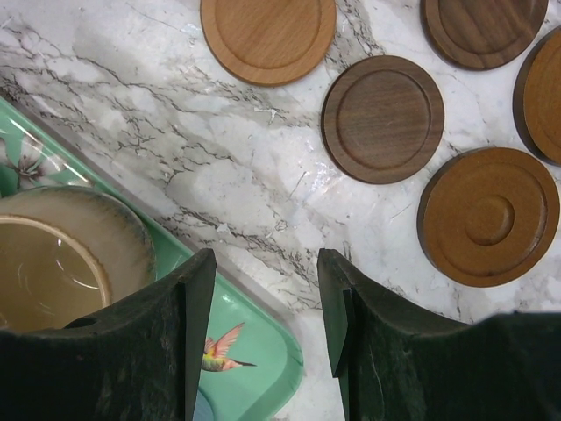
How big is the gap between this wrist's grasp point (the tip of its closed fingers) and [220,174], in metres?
0.117

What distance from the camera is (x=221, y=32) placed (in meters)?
0.227

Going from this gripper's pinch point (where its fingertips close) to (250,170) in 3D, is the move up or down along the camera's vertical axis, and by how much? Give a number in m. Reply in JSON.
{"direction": "up", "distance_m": 0.048}

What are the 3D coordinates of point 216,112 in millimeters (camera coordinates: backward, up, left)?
(-242, 70, 46)

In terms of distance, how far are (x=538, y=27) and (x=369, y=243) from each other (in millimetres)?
193

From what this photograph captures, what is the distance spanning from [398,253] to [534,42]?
0.598 feet

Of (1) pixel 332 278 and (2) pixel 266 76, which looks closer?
(1) pixel 332 278

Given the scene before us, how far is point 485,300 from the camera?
0.285m

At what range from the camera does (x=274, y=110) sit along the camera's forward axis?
24.4 cm

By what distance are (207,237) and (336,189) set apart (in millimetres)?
103

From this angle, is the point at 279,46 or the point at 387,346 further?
the point at 279,46

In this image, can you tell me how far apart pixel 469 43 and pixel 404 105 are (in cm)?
6.2

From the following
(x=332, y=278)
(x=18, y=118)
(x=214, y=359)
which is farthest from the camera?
(x=214, y=359)

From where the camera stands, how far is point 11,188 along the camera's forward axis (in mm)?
238

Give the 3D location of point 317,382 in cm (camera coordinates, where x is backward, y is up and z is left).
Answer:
(-29.0, -14.4, -3.0)

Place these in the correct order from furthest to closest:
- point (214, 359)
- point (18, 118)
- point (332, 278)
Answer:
point (214, 359) > point (18, 118) > point (332, 278)

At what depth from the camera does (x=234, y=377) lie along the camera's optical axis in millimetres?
278

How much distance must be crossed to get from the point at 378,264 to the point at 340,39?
6.65 inches

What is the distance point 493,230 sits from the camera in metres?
0.268

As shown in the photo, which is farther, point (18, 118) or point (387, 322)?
point (18, 118)

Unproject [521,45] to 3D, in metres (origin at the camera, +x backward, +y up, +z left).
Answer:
(-0.241, 0.118, -0.170)

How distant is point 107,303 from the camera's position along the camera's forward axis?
0.168m

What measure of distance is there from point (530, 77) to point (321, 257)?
0.222m

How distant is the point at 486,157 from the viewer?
251 mm

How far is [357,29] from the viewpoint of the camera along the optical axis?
0.238 meters

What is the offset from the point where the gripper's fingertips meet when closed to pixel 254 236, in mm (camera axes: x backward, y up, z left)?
(-112, 0, 14)

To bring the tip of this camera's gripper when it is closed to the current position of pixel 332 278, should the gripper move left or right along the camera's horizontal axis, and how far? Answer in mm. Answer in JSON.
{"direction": "right", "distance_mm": 23}
